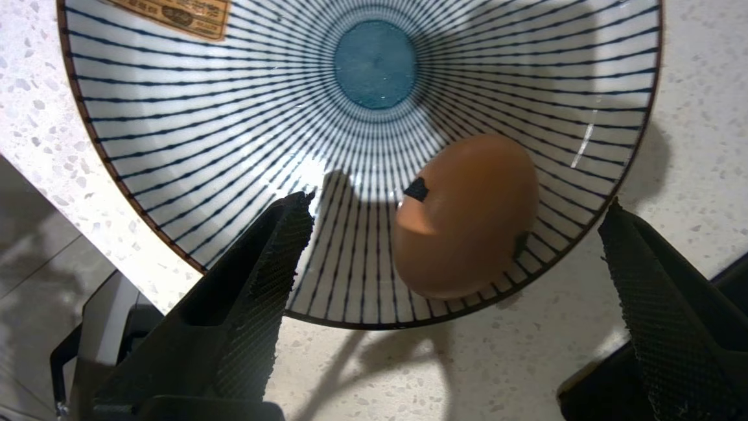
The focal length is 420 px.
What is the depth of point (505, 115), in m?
0.15
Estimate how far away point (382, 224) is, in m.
0.16
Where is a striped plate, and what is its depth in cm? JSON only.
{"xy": [318, 104], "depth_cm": 15.0}
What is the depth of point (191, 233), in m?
0.14
